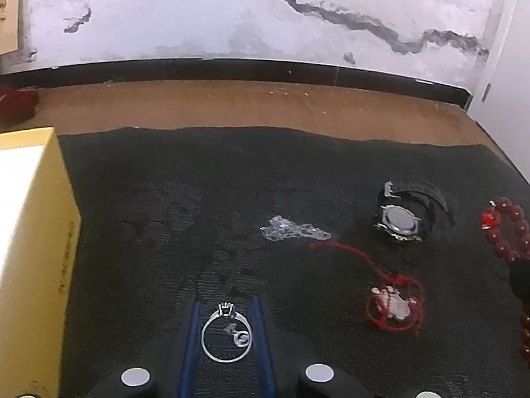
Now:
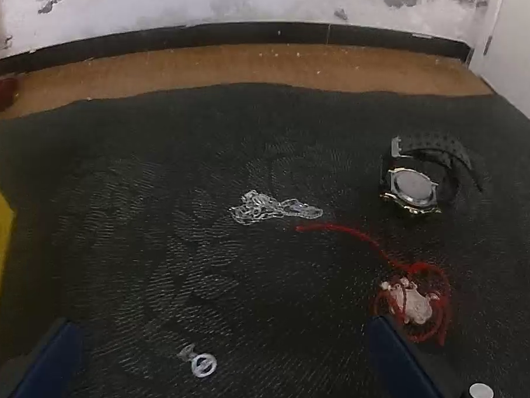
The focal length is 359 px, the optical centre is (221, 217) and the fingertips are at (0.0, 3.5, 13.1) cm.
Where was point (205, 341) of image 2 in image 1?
[243, 322]
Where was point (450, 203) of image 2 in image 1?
[427, 233]
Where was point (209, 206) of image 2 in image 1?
[244, 224]
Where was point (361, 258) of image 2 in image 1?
[358, 270]
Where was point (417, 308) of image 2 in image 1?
[398, 308]
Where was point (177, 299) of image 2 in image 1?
[221, 291]
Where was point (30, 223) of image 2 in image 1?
[95, 226]
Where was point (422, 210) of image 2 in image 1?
[406, 238]
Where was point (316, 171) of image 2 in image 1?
[325, 203]
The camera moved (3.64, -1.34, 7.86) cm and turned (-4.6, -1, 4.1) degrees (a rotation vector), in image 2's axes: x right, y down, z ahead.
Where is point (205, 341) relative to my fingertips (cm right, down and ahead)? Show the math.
Same point in image 1: (243, 322)
Lens distortion: small
With the camera's turn undone = (243, 322) rotated by (4.6, 1, -4.1) degrees = (255, 289)
Disparity in y = 289 − 341 = -52 px
Pixels from centre = 289 − 217 = 72 px
Depth = (focal length × move down − pixels from centre × move ahead) ÷ disparity = (359 × (-1.34) − 72 × 7.86) ÷ (-52) = (-481.06 − 565.92) ÷ (-52) = -1046.98 ÷ (-52) = 20.1 cm
Right of the camera ≈ -0.9 cm
Down from the camera ≈ 7.3 cm
From the fingertips = (right, down, depth) − fingertips = (-0.9, 7.3, 20.1) − (0.0, 3.5, 13.1) = (-0.9, 3.8, 7.0) cm
If I closed now, would that point be between the fingertips? no
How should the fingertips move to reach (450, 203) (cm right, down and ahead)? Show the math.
Same point in image 1: (427, 233)
Lens distortion: too large to triangulate
Depth by eye ≈ 26.3 cm
Right of the camera ≈ 19.7 cm
Down from the camera ≈ -1.1 cm
From the fingertips = (right, down, depth) − fingertips = (19.7, -1.1, 26.3) − (0.0, 3.5, 13.1) = (19.7, -4.6, 13.2) cm
If I closed now, would that point be between the fingertips? no
